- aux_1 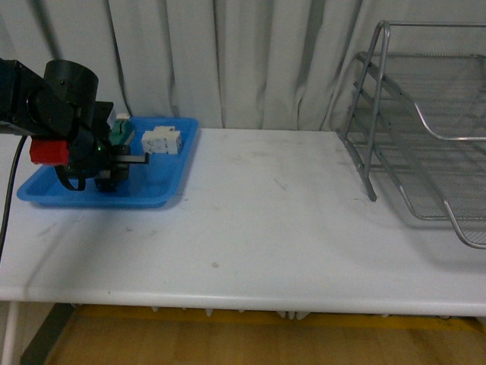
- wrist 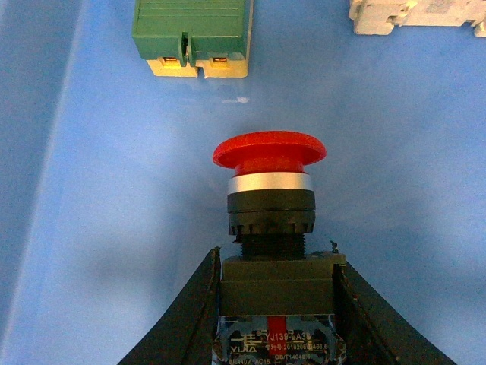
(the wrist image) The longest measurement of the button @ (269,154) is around 34 millimetres.
